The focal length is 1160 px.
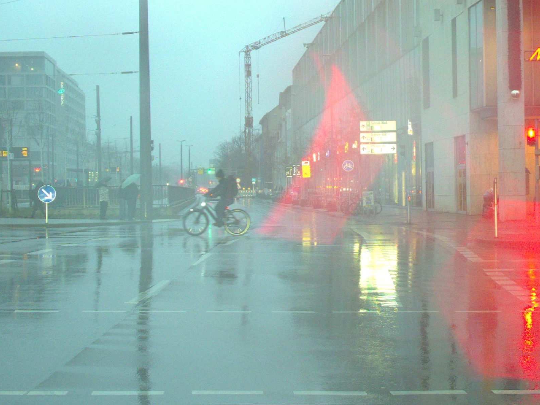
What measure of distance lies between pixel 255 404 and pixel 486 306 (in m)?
44.3

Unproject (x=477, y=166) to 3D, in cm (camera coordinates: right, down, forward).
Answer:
(920, -159, 5126)

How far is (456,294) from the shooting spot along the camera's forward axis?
56.1m

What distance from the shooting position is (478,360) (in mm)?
55853

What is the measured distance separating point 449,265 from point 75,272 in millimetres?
22809

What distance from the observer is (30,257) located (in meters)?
39.5

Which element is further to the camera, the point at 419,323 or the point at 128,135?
the point at 419,323

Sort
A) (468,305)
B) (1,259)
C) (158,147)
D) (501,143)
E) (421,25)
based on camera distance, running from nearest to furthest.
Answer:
(1,259)
(158,147)
(501,143)
(468,305)
(421,25)

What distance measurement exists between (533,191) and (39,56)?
63.8ft

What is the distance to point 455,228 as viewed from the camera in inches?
2212

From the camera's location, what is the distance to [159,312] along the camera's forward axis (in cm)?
1302

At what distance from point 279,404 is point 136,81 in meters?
32.6

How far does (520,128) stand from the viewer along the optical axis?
4499 cm

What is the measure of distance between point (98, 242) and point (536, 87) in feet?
65.8

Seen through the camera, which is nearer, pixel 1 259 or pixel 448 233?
pixel 1 259

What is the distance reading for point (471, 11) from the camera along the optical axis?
5205 cm

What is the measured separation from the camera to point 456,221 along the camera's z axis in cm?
5633

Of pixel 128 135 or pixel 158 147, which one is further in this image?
pixel 158 147

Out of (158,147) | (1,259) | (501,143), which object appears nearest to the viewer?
(1,259)

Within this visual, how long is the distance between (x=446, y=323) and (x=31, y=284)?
23892 mm

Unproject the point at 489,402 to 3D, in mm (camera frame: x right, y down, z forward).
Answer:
(1527, 1378, 8029)

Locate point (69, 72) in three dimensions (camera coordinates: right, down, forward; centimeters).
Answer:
(-682, -439, 3937)

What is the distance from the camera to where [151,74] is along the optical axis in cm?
4578
